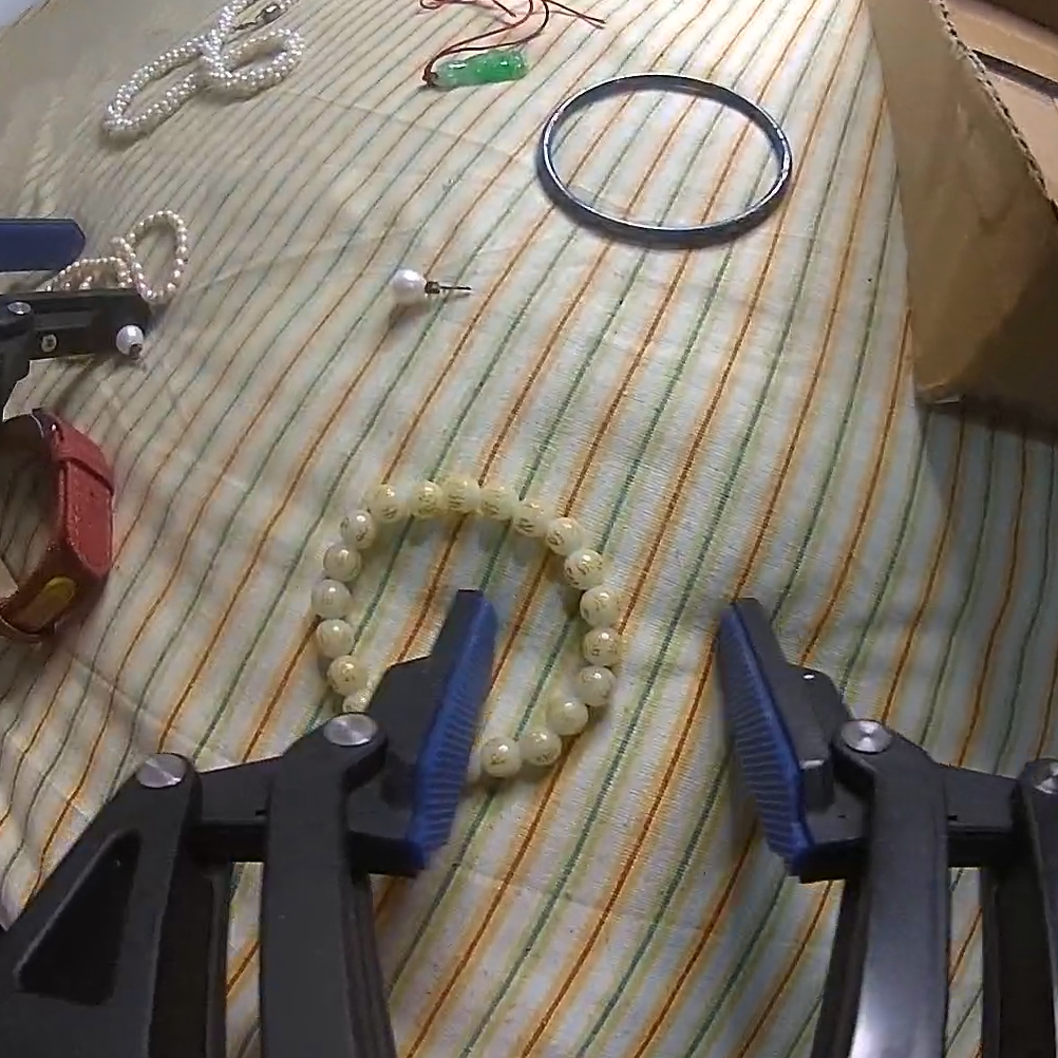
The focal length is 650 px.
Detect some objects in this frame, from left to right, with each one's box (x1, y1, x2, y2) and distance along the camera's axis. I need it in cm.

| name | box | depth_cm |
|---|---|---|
| small pearl bracelet | [311, 475, 623, 781] | 11.3 |
| pearl earring | [388, 268, 472, 308] | 14.8 |
| green jade pendant | [433, 46, 528, 88] | 18.7 |
| dark round bangle | [537, 73, 793, 248] | 15.6 |

